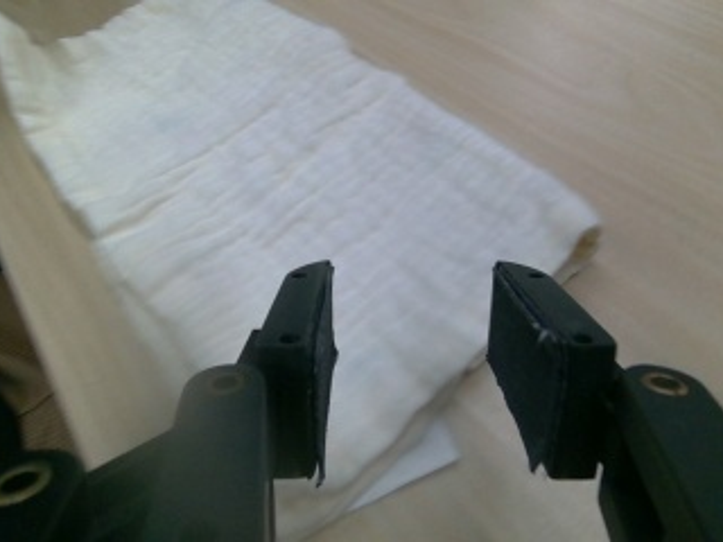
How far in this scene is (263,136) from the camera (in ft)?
0.704

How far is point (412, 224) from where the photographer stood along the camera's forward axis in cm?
18.0

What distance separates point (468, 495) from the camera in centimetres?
13.1

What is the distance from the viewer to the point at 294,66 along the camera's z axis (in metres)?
0.232

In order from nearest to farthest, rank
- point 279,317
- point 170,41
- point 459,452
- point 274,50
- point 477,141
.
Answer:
point 279,317
point 459,452
point 477,141
point 274,50
point 170,41

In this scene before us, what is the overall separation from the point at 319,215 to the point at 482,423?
3.75 inches

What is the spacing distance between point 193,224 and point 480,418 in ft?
0.429

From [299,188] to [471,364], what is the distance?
0.317 ft

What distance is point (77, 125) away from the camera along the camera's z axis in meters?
0.242

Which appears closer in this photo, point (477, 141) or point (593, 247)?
point (593, 247)

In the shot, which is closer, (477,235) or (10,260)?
(477,235)

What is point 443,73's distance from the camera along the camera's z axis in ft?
0.726

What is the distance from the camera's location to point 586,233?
16.6 centimetres

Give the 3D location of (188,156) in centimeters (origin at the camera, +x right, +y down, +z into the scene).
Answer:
(-7.6, -5.0, 21.7)

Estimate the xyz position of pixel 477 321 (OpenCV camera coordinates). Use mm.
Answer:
(37, 16, 157)

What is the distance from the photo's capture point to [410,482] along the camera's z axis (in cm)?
13.6

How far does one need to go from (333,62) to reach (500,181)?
9.9 centimetres

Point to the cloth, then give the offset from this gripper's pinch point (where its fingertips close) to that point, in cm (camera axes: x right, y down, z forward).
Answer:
(265, 193), offset (-4.9, -4.0, 8.6)
